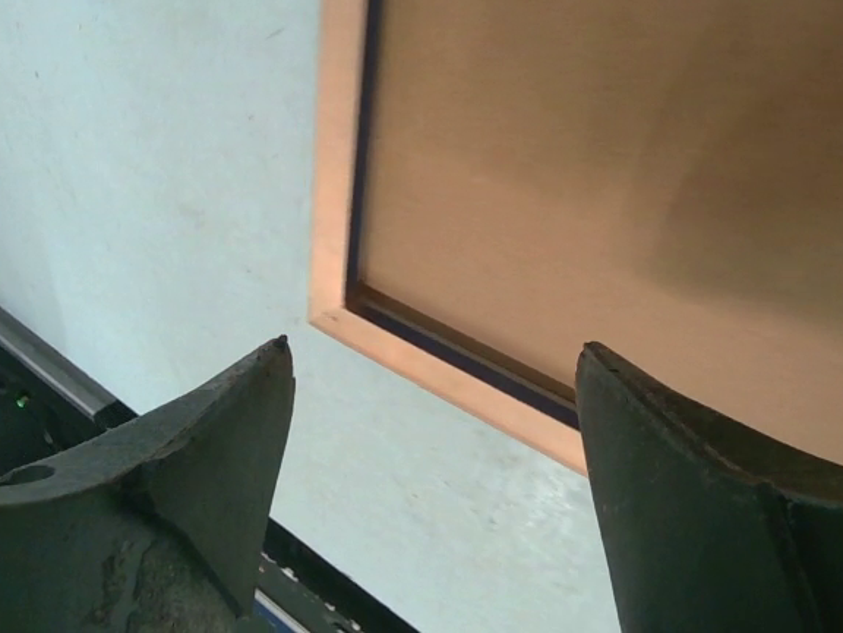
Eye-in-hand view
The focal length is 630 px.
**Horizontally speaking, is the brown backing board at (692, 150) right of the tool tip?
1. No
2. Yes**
2. Yes

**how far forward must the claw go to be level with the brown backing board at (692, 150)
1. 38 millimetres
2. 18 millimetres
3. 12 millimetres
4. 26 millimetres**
1. 38 millimetres

